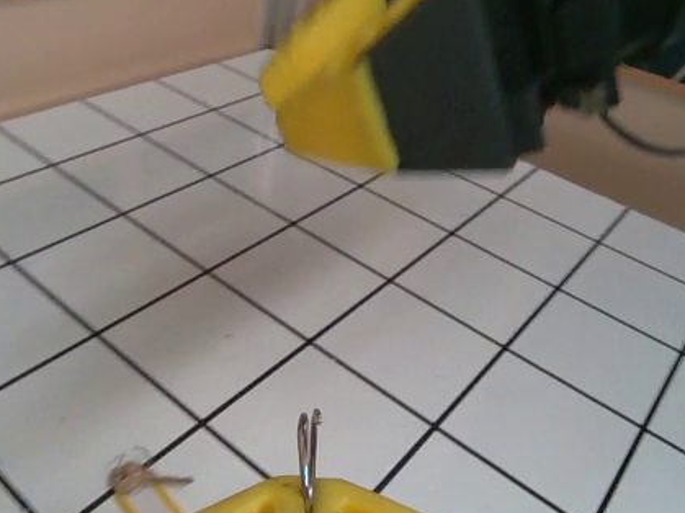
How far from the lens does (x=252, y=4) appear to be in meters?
0.88

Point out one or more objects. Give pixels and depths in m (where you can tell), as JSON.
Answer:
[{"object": "keyring", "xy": [308, 450]}, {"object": "key", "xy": [144, 481], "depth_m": 0.330}]

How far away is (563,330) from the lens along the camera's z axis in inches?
19.52

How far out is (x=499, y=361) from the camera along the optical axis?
45.5 centimetres

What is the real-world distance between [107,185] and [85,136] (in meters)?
0.09

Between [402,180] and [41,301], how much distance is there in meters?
0.36

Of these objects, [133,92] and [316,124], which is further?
[133,92]

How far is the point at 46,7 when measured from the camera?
63.8 cm

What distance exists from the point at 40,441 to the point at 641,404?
1.254 ft

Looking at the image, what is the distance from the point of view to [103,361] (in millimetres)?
391

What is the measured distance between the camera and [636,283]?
564 mm

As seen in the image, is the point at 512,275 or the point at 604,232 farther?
the point at 604,232

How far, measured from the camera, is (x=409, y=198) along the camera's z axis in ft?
2.02

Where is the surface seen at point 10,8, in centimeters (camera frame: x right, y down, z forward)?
(-32.3, -24.1, 60.9)

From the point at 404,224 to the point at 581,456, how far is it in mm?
250

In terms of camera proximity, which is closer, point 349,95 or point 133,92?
point 349,95

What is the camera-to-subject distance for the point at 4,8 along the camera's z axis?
1.980 feet

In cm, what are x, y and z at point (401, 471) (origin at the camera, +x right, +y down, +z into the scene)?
(3.3, 12.3, 36.8)
